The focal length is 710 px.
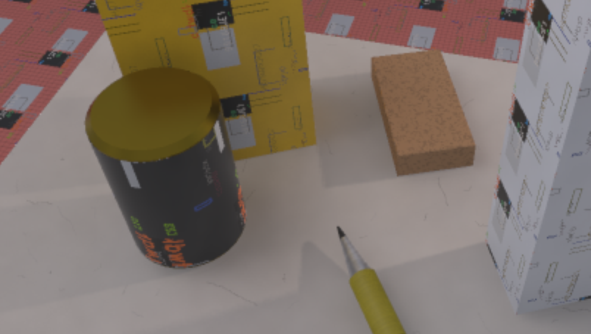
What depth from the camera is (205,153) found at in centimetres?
40.0

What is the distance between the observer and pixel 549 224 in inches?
13.80

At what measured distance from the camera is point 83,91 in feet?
1.927

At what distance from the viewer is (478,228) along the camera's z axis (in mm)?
463

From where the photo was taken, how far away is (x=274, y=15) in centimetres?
43.6

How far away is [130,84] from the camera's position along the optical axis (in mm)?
420

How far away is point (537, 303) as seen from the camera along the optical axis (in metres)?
0.412

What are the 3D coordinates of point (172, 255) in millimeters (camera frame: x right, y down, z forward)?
(-75, 54, 450)

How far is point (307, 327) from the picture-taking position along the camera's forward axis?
16.88 inches

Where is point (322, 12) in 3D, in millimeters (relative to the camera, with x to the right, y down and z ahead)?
(76, -426, 1968)

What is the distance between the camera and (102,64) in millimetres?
608
